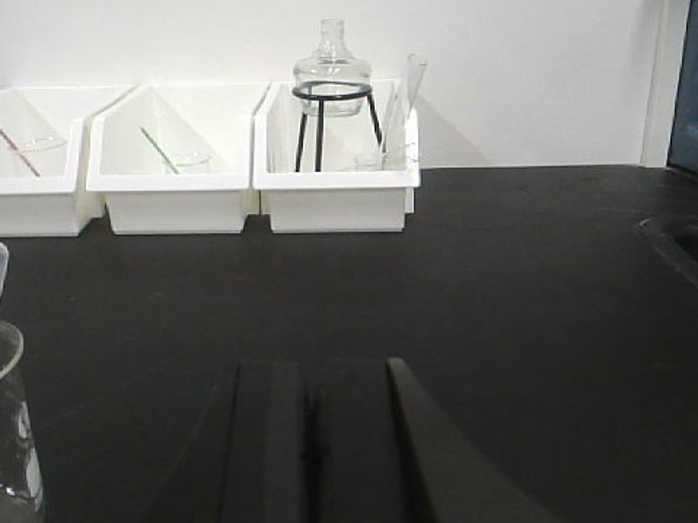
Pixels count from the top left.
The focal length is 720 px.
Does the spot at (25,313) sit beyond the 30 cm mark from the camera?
Yes
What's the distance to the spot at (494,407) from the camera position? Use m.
Roughly 0.435 m
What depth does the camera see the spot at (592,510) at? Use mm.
Roughly 360 mm
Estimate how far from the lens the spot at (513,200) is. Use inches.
Roughly 30.6 in
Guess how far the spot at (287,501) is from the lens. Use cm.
Roughly 8.1 cm
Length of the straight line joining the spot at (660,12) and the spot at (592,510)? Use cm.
Roughly 64.5 cm
